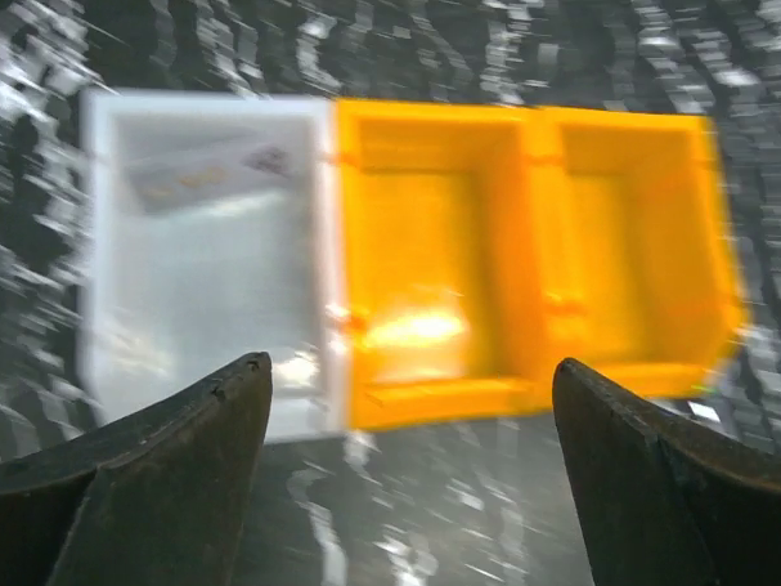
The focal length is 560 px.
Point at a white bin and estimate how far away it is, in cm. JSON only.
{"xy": [214, 282], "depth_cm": 34.2}
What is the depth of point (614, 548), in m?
0.105
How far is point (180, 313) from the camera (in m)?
0.334
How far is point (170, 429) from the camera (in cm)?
9.2
